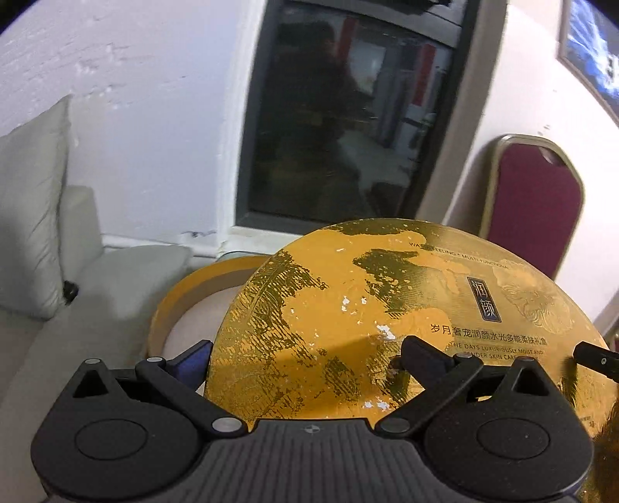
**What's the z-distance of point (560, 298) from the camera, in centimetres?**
about 20.4cm

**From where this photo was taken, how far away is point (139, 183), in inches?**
about 21.2in

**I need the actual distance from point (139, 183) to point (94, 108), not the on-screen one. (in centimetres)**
about 22.2cm

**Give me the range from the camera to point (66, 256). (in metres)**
about 0.468m

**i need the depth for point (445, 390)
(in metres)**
about 0.074m

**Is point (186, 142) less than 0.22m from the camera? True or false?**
false

